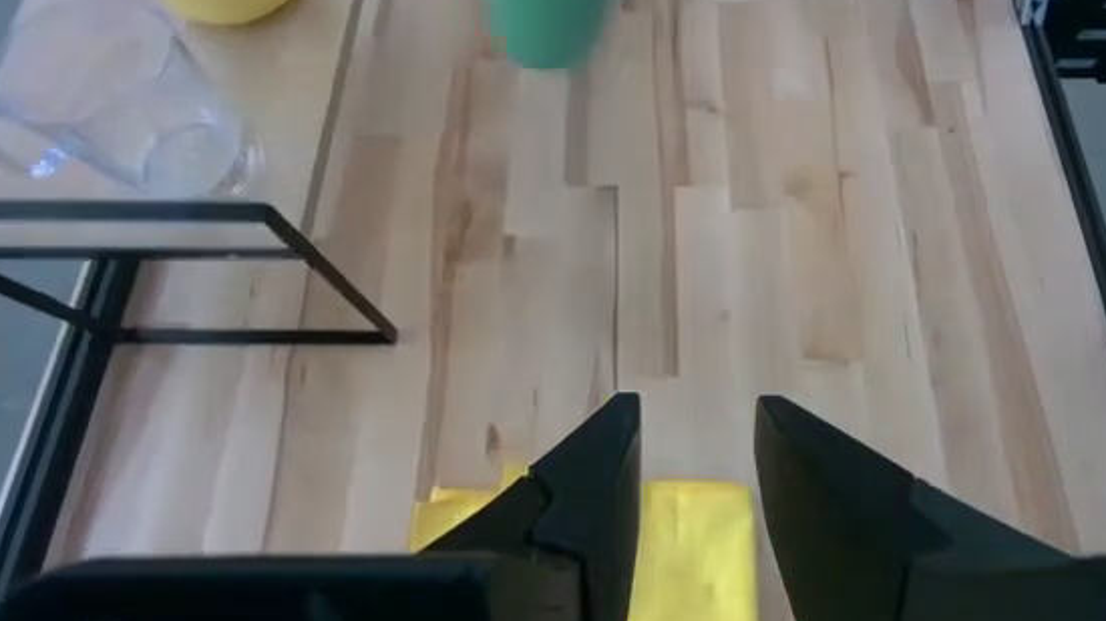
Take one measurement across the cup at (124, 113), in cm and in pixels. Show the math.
True size ≈ 7.4 cm
Endpoints: (98, 169), (168, 20)
Size in pixels = √((168 - 98)² + (169 - 20)²) = 165 px
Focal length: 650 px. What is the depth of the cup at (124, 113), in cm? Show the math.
Distance = focal length × true size / size in pixels = 650 × 7.4 / 165 = 29.2 cm
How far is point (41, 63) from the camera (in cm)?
28.9
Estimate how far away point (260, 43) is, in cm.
37.8
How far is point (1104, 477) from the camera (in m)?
0.442
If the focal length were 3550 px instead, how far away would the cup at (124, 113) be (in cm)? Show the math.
Distance = focal length × true size / size in pixels = 3550 × 7.4 / 165 = 159.2 cm
